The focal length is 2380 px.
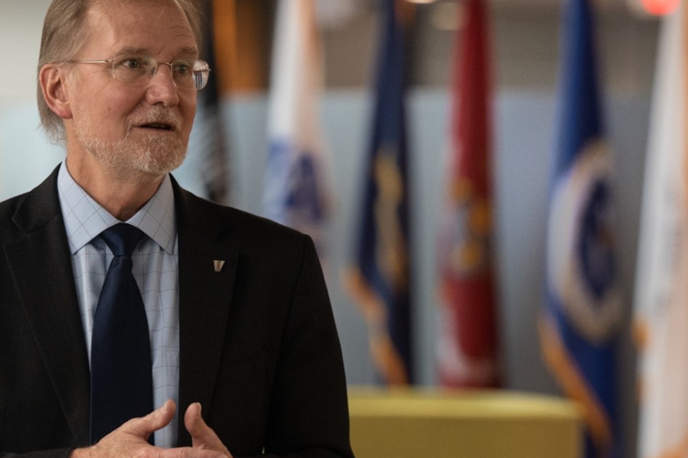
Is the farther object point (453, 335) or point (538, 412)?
point (453, 335)

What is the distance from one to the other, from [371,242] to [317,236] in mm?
248

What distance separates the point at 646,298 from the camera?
1002 centimetres

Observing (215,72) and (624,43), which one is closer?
(215,72)

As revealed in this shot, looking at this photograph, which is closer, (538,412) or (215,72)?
(538,412)

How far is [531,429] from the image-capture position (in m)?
7.22

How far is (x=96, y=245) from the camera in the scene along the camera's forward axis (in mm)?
3356

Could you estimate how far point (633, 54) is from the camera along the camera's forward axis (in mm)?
20778

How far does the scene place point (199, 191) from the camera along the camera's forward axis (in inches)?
420

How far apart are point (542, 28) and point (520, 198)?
9954 millimetres

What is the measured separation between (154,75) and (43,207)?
0.90 feet

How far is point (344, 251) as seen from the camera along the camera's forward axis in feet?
36.5

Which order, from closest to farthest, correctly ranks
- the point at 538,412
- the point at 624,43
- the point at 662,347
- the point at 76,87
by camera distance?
1. the point at 76,87
2. the point at 538,412
3. the point at 662,347
4. the point at 624,43

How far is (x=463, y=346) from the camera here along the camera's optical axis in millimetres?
10265

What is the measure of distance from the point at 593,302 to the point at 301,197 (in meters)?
1.40

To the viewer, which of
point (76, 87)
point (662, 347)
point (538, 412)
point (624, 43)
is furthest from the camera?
point (624, 43)

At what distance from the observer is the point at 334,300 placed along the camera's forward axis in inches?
441

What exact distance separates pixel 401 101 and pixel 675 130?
53.1 inches

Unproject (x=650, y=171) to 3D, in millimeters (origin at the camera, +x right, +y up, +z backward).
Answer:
(1314, 247, -10219)

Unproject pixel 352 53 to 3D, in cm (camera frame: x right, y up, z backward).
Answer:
(8, 150, -2041)

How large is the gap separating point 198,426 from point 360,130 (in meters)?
8.69

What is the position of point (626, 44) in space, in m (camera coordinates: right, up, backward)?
(2.46, 1.60, -20.76)

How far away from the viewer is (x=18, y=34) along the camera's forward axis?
17.9 meters
